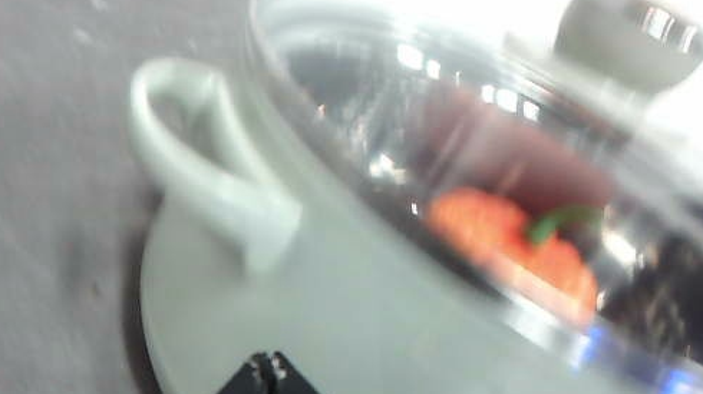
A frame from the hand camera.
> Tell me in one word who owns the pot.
Unknown
> How far to go forward till I'm level with the spot at (x=512, y=247)?
177 millimetres.
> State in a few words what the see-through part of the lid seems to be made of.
Clear glass or plastic
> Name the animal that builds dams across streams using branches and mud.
The beaver
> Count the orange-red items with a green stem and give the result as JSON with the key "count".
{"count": 1}
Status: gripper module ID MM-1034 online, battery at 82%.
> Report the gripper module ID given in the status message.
The gripper module ID is MM-1034.
> Give me the side offset to the steamer at (x=370, y=328), measured from the fingertips.
Right by 28 millimetres.
> Give me the range from the camera to the steamer at (x=370, y=328).
177 millimetres.
